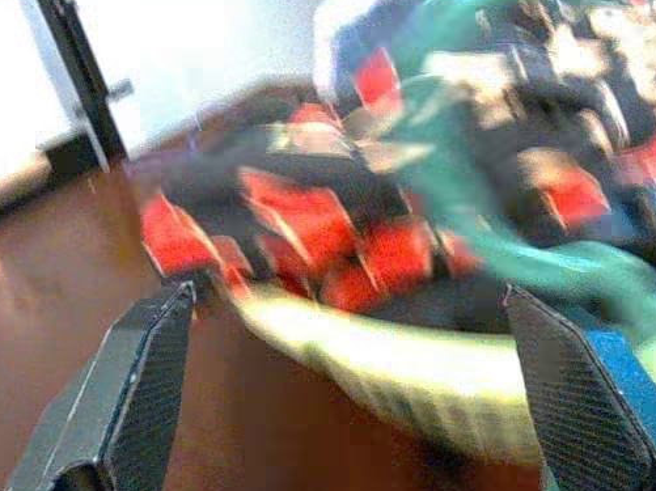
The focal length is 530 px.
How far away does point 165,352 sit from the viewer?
90 millimetres

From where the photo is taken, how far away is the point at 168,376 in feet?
0.297

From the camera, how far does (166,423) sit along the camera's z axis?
88 millimetres

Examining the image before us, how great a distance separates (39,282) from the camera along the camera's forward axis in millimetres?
436

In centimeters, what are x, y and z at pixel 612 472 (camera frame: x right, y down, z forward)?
(4.0, 3.2, 7.6)

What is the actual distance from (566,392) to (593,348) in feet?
0.033

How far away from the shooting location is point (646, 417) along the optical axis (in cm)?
7.3

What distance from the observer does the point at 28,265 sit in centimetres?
47.4

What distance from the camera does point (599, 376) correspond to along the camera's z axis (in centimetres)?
8.0

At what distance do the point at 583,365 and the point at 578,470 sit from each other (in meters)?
0.016

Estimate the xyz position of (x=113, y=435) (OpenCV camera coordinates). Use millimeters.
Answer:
(-28, 25, 69)

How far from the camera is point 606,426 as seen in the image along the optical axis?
3.04 inches

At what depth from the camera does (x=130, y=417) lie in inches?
2.88

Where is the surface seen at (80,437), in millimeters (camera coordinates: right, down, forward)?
(-32, 25, 68)
